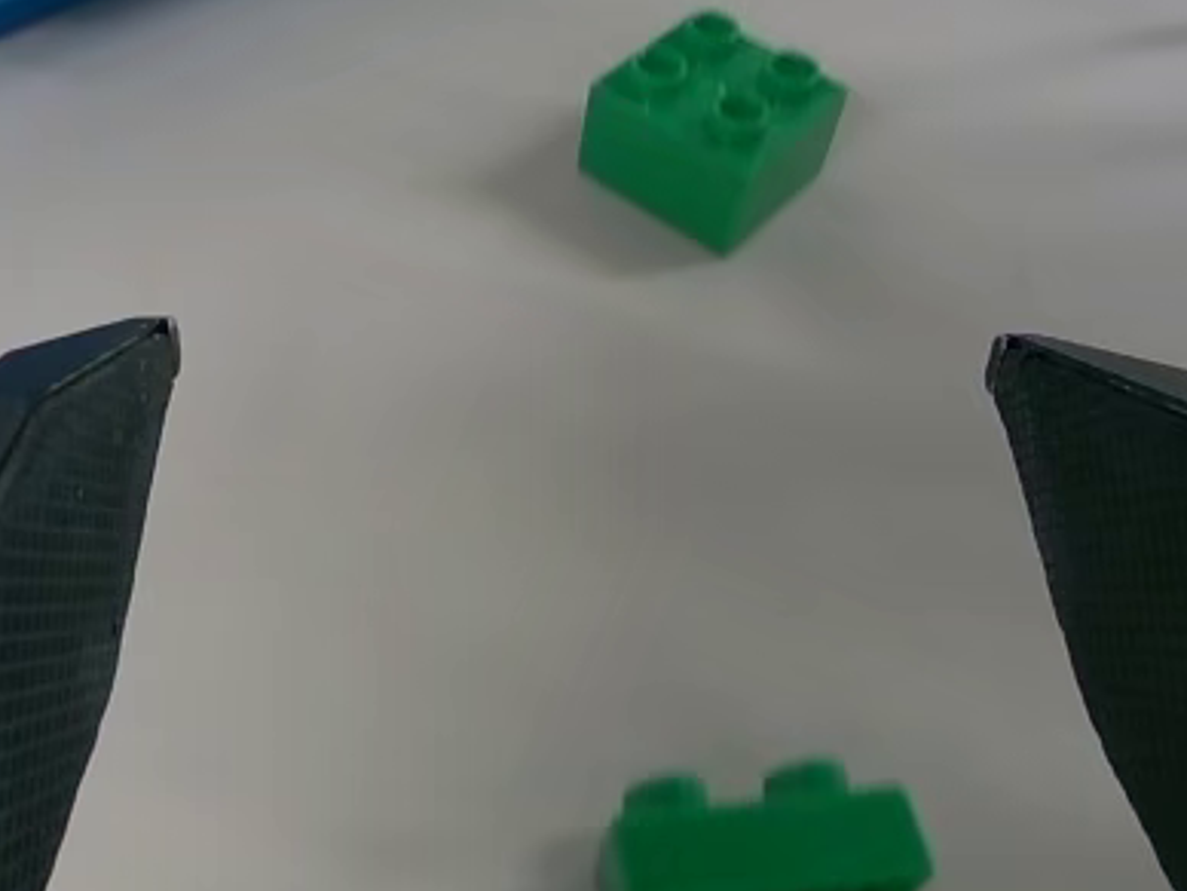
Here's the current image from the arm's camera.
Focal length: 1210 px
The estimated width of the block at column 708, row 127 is 1.5 inches.
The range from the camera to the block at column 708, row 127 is 7.7 inches.
